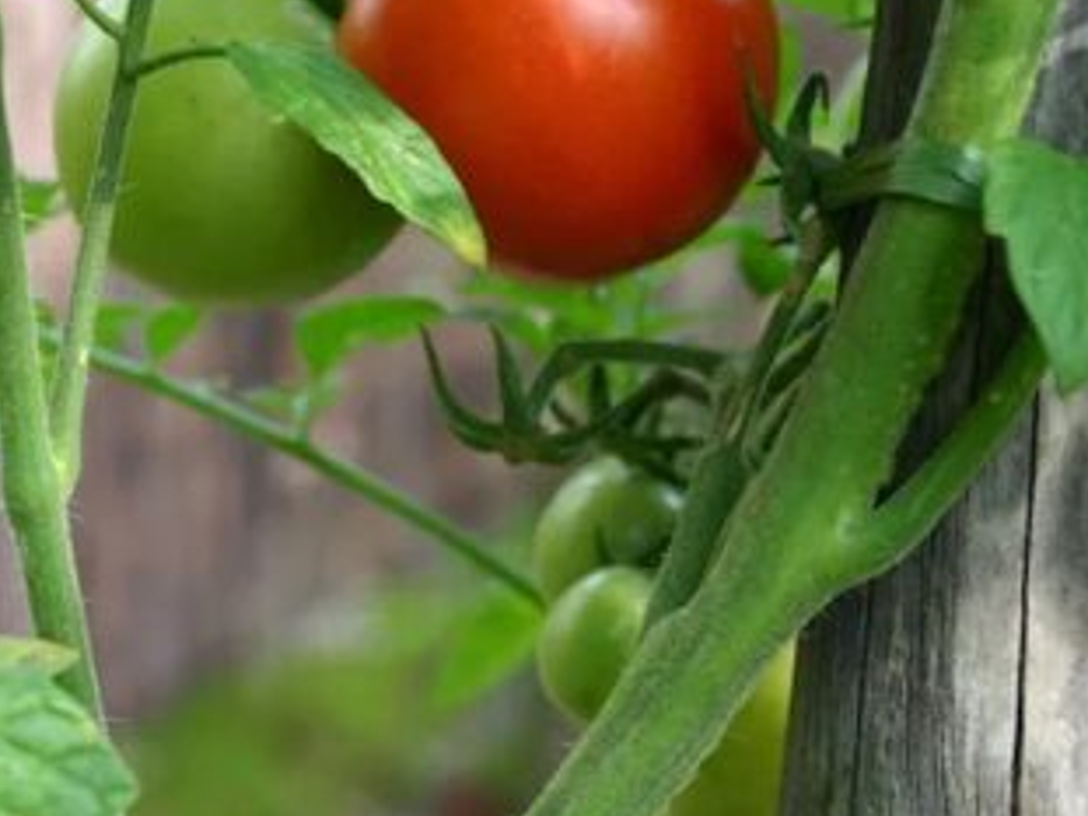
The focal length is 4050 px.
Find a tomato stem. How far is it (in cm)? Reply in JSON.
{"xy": [1, 190], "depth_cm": 54.9}
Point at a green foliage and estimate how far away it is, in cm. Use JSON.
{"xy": [362, 134], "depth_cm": 57.9}
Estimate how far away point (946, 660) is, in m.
0.615
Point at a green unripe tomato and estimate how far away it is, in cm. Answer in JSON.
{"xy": [218, 148], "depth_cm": 64.9}
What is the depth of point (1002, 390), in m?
0.588
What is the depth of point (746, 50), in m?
0.650
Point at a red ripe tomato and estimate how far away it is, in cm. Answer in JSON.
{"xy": [571, 61], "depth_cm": 63.4}
